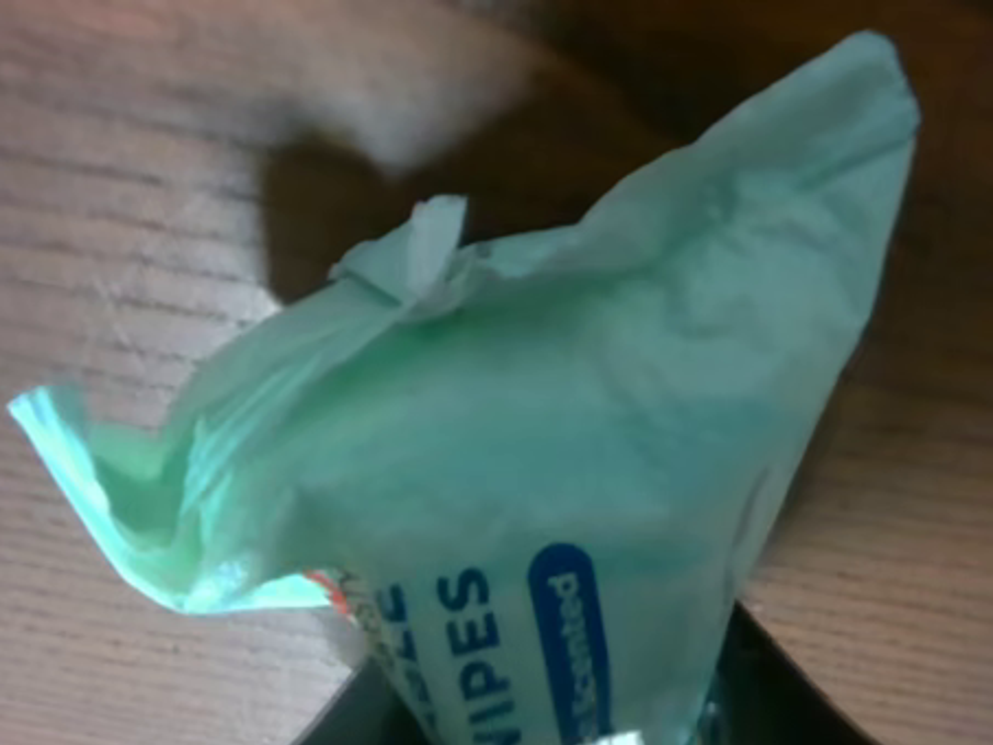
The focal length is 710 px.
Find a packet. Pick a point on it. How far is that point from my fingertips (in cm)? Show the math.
Where the fingertips would meet: pixel (548, 651), depth ≈ 9.5 cm
Packet: pixel (485, 448), depth ≈ 6.6 cm
Ahead = object depth − fingertip depth = 6.6 − 9.5 = -2.9 cm
Right of the fingertips ≈ -0.6 cm
Down from the fingertips ≈ -3.0 cm
Total distance = √(ahead² + right² + down²) = √((-2.9)² + (-0.6)² + (-3.0)²) = 4.2 cm
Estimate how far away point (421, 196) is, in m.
0.077
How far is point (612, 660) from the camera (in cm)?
6.9
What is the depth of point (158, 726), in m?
0.134
